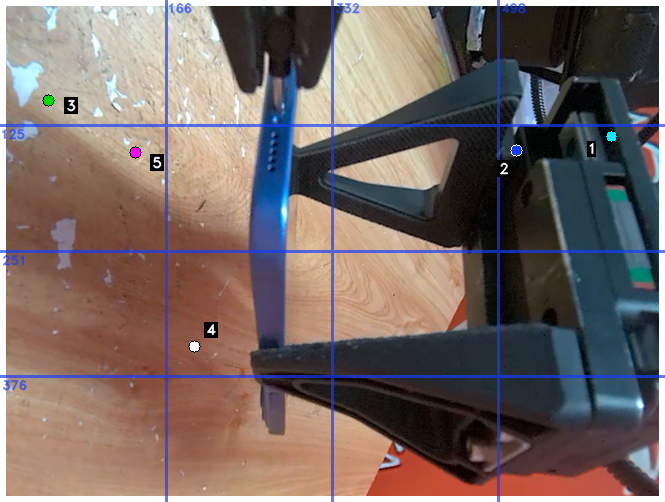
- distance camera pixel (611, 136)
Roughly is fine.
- ~14 cm.
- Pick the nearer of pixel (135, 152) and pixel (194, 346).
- Pixel (135, 152).
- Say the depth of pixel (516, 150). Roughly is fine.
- ~16 cm.
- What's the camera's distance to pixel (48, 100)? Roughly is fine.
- ~15 cm.
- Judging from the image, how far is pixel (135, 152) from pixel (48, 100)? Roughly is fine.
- ~4 cm.
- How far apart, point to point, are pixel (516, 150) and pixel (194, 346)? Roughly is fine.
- ~18 cm.
